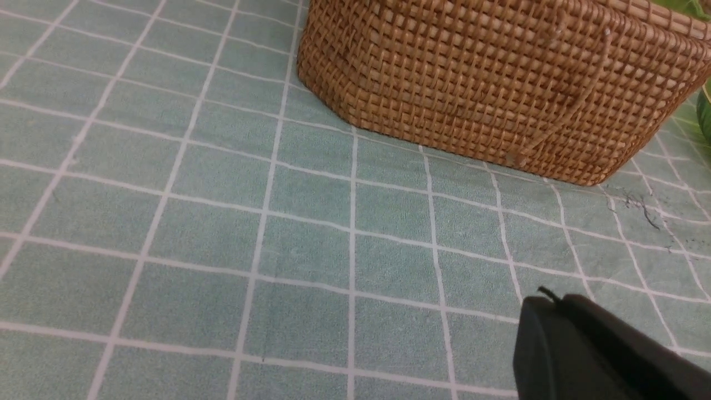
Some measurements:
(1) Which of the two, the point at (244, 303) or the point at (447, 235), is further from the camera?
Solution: point at (447, 235)
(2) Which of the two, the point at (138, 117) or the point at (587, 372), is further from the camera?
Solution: point at (138, 117)
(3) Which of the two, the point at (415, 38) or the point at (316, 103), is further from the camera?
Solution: point at (316, 103)
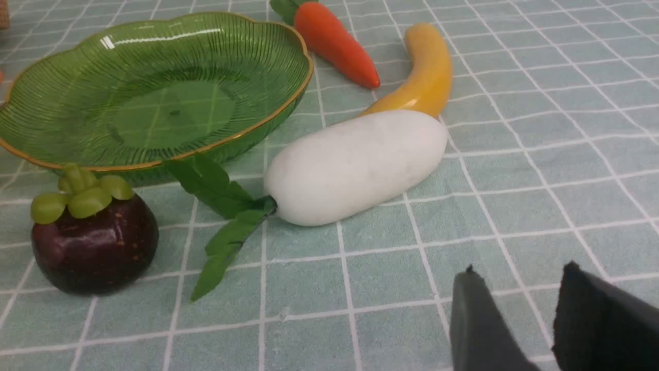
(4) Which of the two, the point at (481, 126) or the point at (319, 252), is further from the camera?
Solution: point at (481, 126)
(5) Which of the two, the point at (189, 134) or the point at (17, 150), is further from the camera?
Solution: point at (189, 134)
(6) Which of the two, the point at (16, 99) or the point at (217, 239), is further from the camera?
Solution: point at (16, 99)
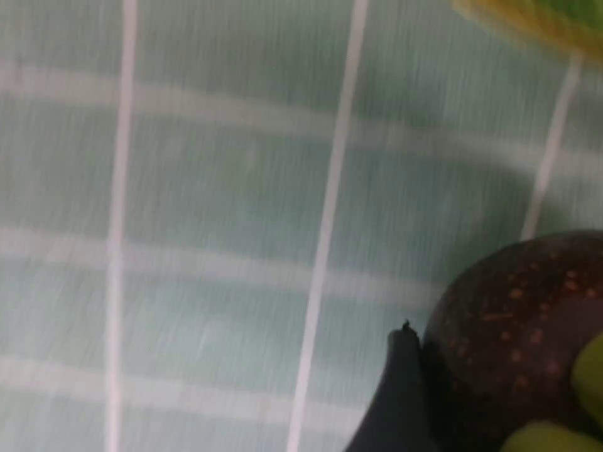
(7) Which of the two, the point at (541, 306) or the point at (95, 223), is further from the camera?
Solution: point at (95, 223)
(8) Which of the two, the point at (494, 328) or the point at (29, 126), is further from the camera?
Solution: point at (29, 126)
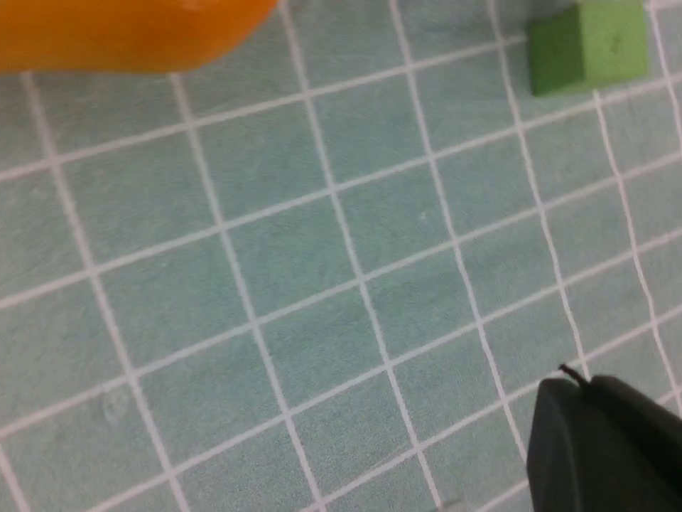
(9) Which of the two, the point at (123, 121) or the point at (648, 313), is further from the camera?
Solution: point at (648, 313)
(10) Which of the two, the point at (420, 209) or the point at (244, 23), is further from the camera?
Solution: point at (420, 209)
